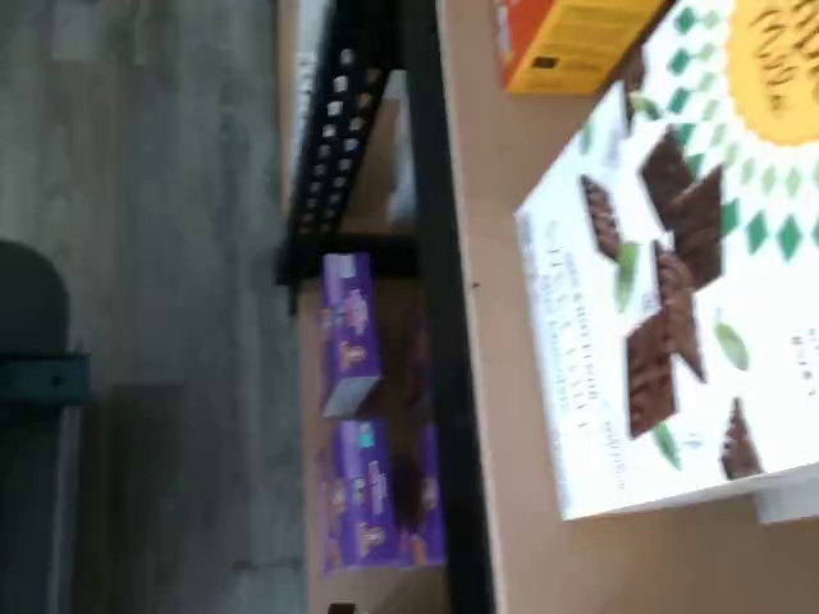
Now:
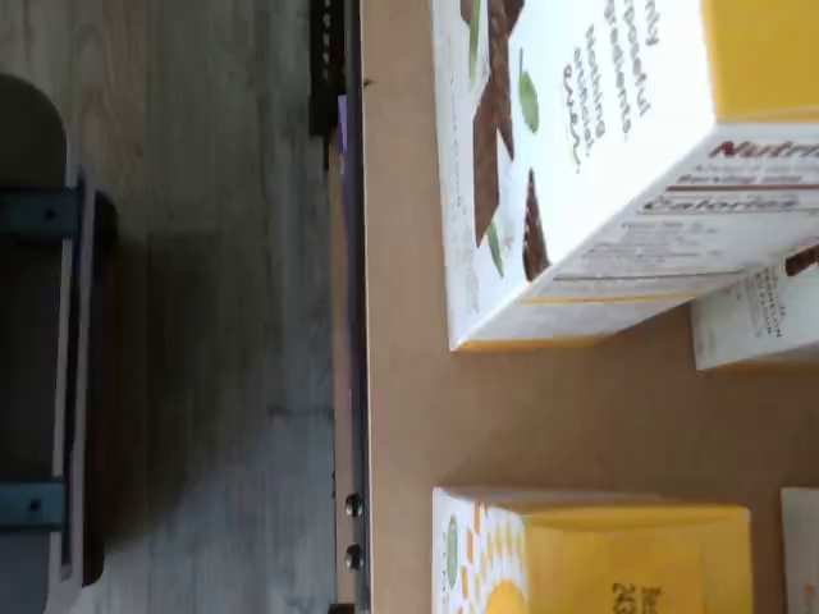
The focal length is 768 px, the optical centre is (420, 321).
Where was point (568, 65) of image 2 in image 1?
[798, 336]
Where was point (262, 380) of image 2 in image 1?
[228, 531]
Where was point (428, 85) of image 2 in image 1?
[522, 287]
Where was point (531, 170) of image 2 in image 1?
[738, 398]
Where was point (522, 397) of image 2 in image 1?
[628, 560]
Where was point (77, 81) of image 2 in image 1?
[43, 234]
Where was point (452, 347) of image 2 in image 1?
[567, 517]
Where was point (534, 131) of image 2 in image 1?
[742, 369]
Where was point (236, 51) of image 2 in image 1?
[203, 208]
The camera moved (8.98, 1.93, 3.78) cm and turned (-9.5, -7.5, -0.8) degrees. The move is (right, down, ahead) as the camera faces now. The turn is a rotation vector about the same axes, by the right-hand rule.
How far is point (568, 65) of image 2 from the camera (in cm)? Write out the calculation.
Same point in image 1: (798, 336)
Lens distortion: small
Corrected for the turn = (798, 336) rotated by (9.5, 7.5, 0.8) degrees = (938, 210)
Parallax in x = 938 − 568 = 370 px
Pixels from centre = 938 − 420 = 518 px
Depth = (focal length × move right − pixels from centre × move ahead) / parallax = (768 × 8.98 − 518 × 3.78) / 370 = (6896.64 − 1958.04) / 370 = 4938.6 / 370 = 13.3 cm
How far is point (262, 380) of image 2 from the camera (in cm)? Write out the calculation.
Same point in image 1: (228, 531)
Lens distortion: small
Corrected for the turn = (228, 531) rotated by (9.5, 7.5, 0.8) degrees = (334, 394)
Parallax in x = 334 − 262 = 72 px
Pixels from centre = 334 − 420 = -86 px
Depth = (focal length × move right − pixels from centre × move ahead) / parallax = (768 × 8.98 − (-86) × 3.78) / 72 = (6896.64 − (-325.08)) / 72 = 7221.72 / 72 = 100.3 cm
